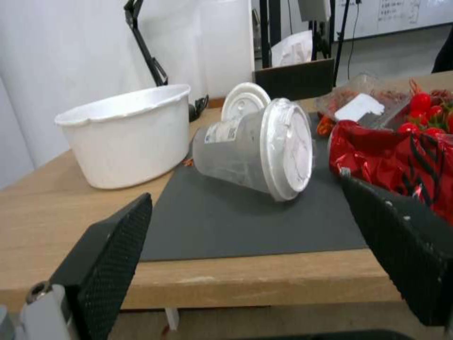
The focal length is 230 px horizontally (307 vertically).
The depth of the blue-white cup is 267 mm.
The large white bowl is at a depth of 320 mm.
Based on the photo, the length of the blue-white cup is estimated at 129 mm.
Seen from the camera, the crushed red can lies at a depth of 216 mm.
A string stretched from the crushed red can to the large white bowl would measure 322 mm.
